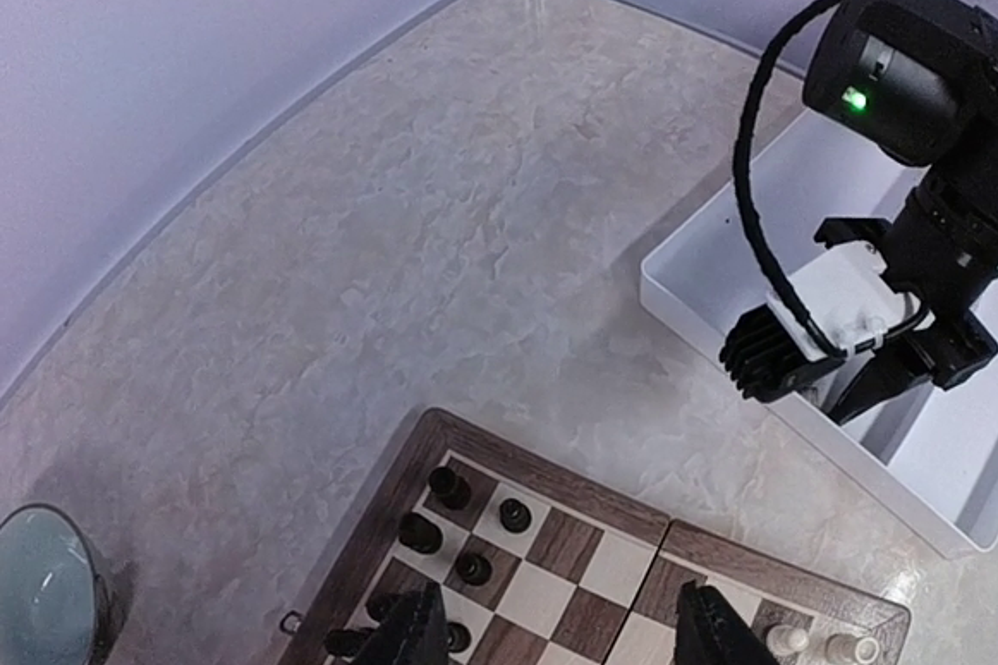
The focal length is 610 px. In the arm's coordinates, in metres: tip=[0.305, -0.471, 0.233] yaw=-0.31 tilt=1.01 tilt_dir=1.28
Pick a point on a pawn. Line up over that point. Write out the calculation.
Pawn: at (787, 636)
Going straight down, the gripper lands at: (575, 638)
Gap right in the image: about 0.097 m
Gap up in the image: about -0.009 m
Image right, in the arm's axes = (cos(yaw), sin(yaw)) = (cos(-0.31), sin(-0.31)) = (0.952, -0.305)
Image up, in the arm's axes = (-sin(yaw), cos(yaw)) = (0.305, 0.952)
Move = gap right * image right + gap up * image up = 0.097 * (0.952, -0.305) + (-0.009) * (0.305, 0.952) = (0.090, -0.038) m
Goal = tip + move = (0.305, -0.471) + (0.090, -0.038) = (0.395, -0.509) m
Distance to move = sqrt(0.090^2 + (-0.038)^2) = 0.098 m
Lined up before the move (within 0.02 m)? 0.098 >= 0.02, so no
